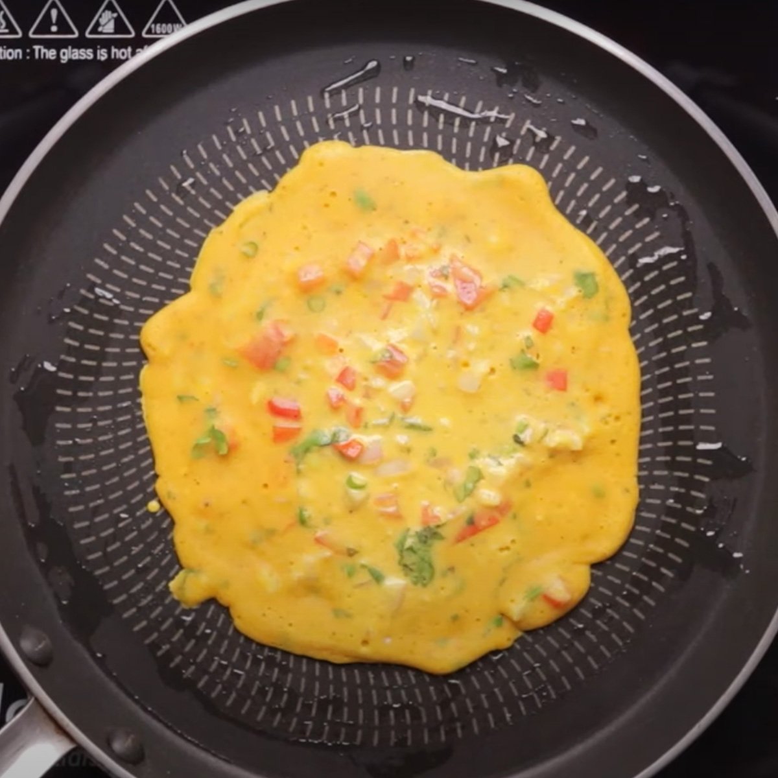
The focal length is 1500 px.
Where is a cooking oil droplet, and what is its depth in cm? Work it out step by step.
Pixel: (355, 77)
Edges: (321, 93), (380, 65)
Size in the image = √((380 − 321)² + (93 − 65)²) = 65 px
Actual size ≈ 2.1 cm
Distance = focal length × actual size ÷ size in the image = 1500 × 2.1 ÷ 65 = 48.5 cm
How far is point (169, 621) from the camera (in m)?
0.476
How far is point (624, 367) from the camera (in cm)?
47.0
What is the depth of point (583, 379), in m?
0.467
